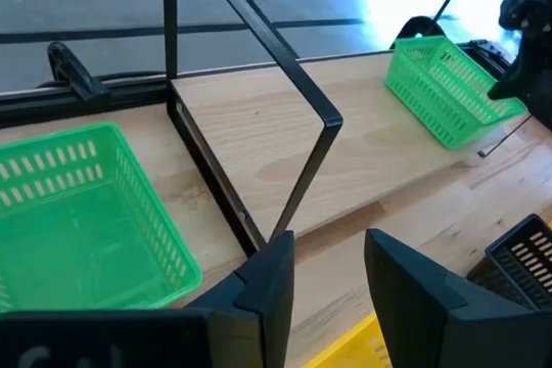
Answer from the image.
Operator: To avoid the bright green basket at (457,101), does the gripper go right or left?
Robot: left
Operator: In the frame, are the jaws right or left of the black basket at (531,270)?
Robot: left
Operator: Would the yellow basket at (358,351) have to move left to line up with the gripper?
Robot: yes
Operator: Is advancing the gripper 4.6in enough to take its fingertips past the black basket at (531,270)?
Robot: no
